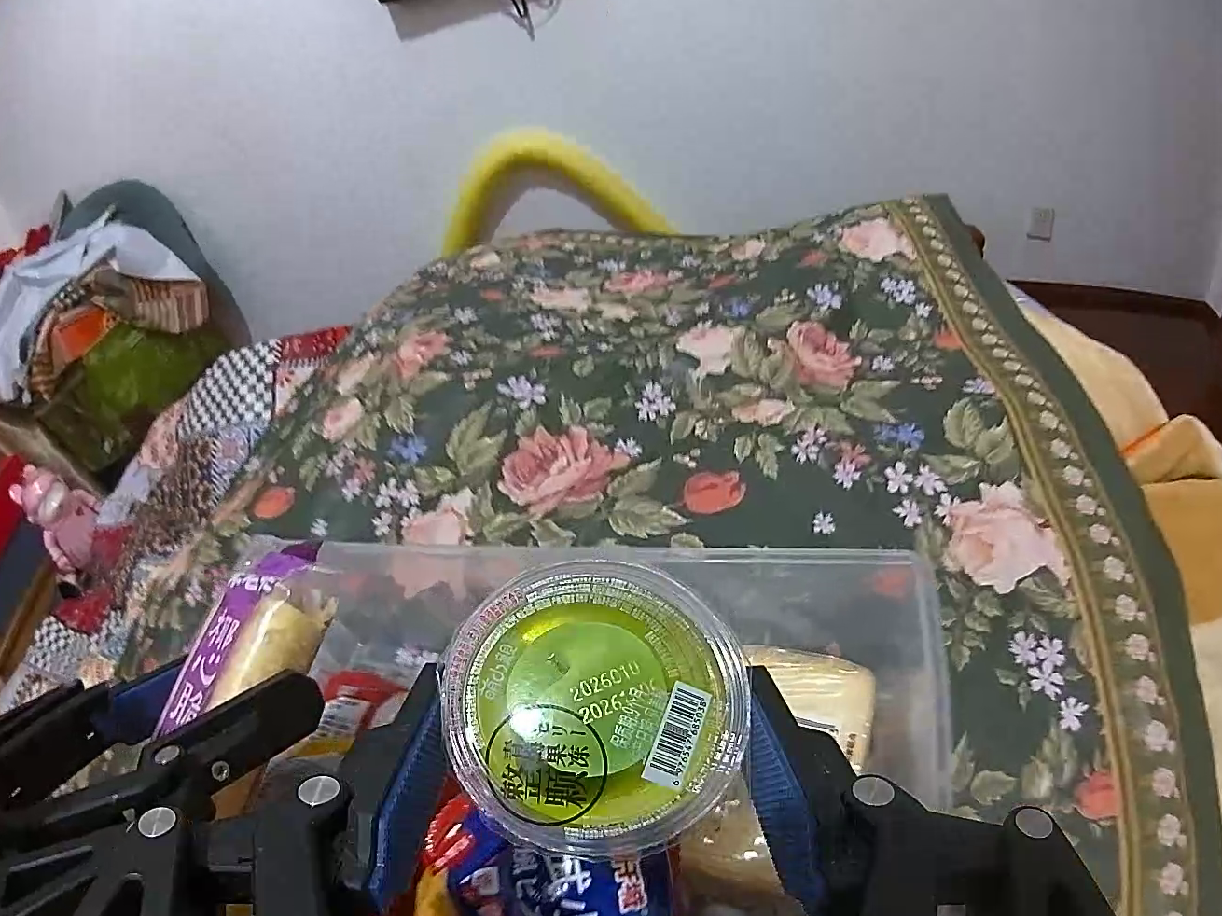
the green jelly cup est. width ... 5.7 centimeters
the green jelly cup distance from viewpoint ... 9.8 centimeters
